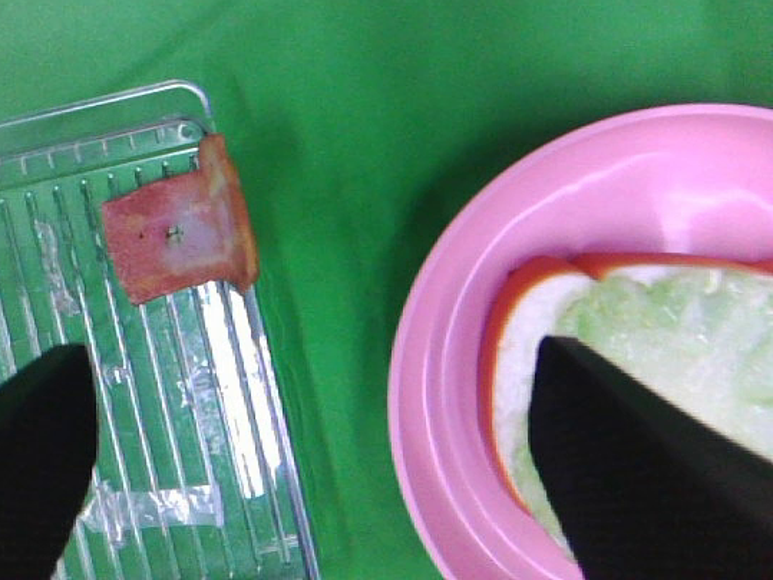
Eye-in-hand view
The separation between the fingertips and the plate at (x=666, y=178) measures 191 mm.
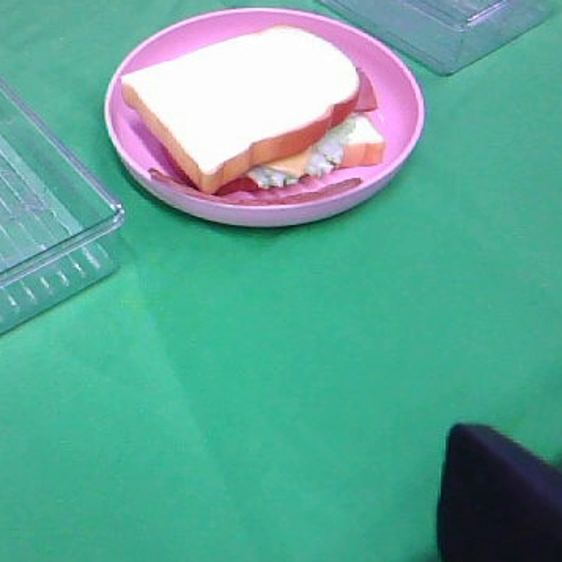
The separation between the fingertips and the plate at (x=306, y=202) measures 354 mm.
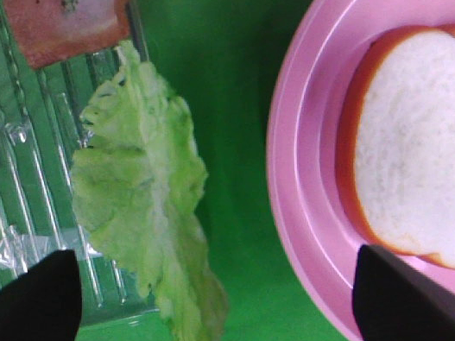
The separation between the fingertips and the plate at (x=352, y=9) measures 119 mm.
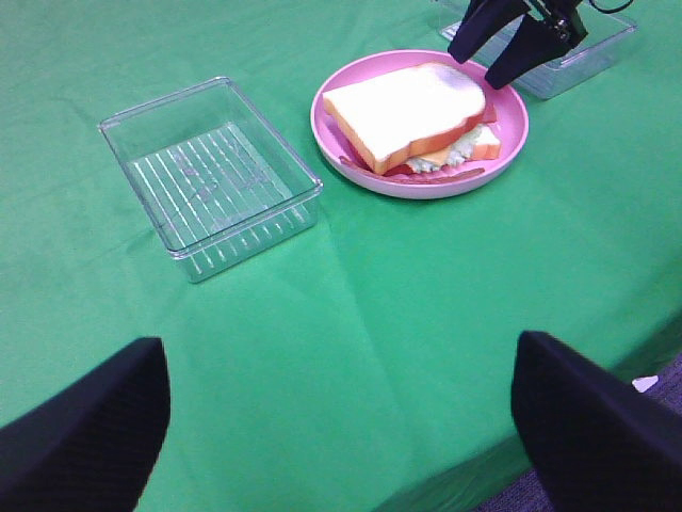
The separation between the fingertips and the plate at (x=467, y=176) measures 374 mm.
